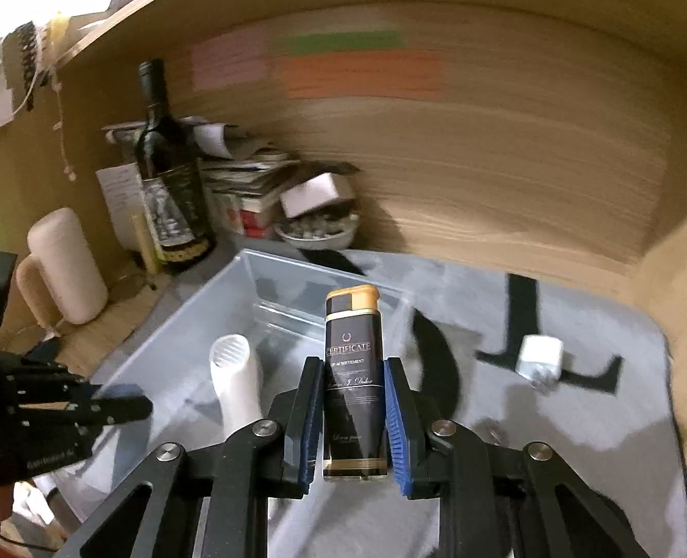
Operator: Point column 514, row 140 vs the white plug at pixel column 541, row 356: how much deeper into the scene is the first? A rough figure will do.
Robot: 89 mm
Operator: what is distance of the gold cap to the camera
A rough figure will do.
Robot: 129 mm
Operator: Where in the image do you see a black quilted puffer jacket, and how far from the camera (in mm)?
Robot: I can't tell, because I don't see any black quilted puffer jacket.
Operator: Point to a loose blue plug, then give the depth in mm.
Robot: No loose blue plug in view, so I can't say.
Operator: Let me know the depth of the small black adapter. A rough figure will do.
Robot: There isn't a small black adapter in this view.
